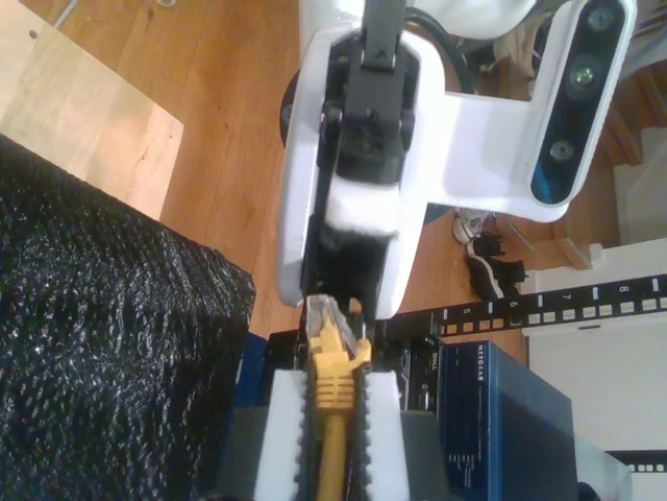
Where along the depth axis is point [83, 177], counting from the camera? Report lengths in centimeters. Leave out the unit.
59.7
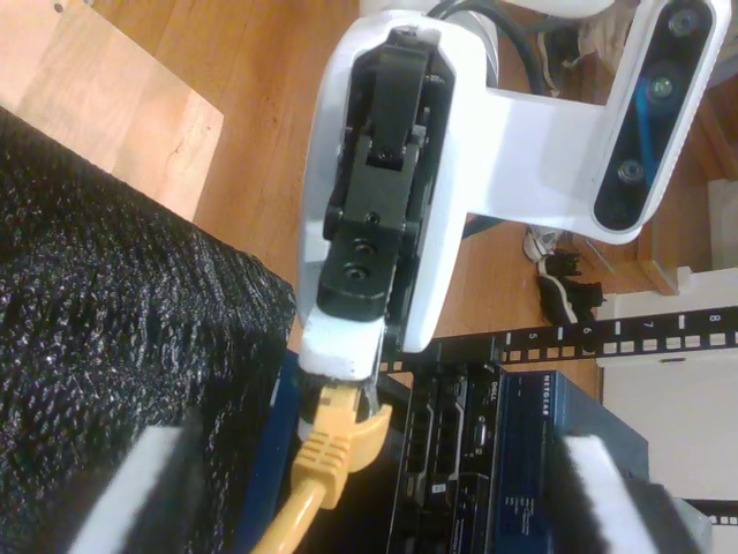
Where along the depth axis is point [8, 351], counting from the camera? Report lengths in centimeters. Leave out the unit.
42.4
